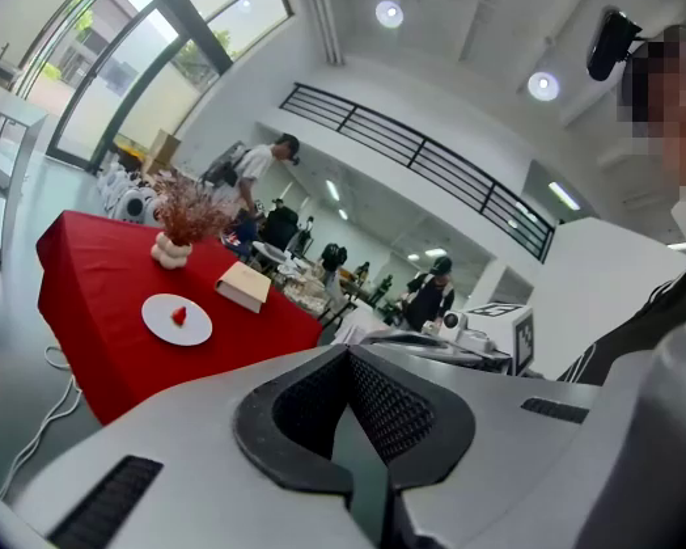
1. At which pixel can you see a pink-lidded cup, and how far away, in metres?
I don't see any pink-lidded cup in this image.
2. Can you tell how far the spot at (478, 257) is from the camera?
3.34 m
3. Give me the range from the camera to the spot at (278, 245).
2.67 m
4. Point to any white walls, then give the depth in metres.
(280, 77), 2.75 m
